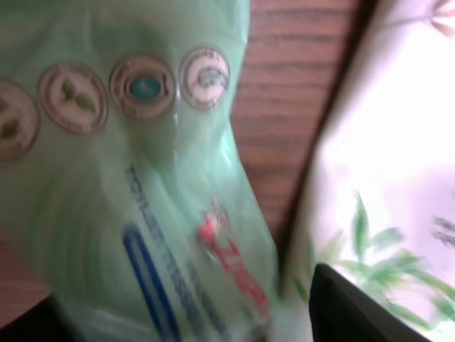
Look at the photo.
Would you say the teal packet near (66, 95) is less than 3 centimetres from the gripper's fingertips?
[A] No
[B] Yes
A
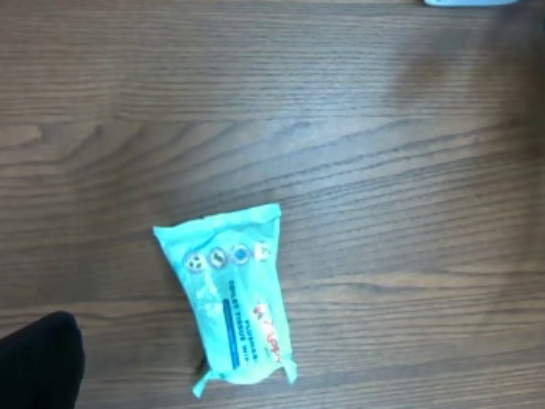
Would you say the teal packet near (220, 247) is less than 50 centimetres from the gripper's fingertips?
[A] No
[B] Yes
B
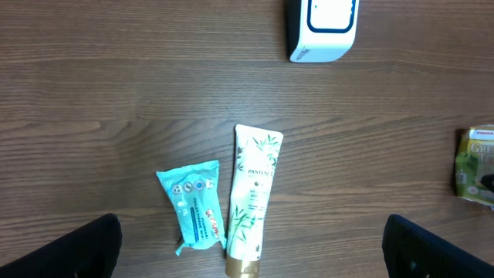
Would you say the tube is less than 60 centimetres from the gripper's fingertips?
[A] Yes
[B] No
A
